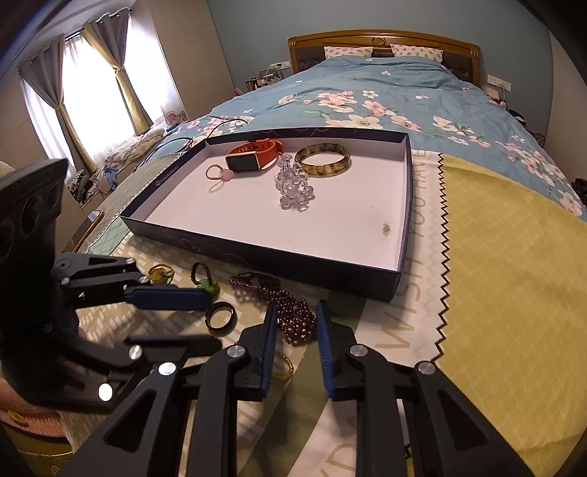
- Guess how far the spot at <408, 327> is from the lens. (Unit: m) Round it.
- 0.11 m
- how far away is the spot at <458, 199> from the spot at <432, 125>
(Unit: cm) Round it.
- 53 cm
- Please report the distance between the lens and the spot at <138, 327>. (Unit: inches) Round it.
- 6 in
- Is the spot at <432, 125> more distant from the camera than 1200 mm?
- no
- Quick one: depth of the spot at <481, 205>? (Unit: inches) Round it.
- 6 in
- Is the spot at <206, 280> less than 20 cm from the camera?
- yes
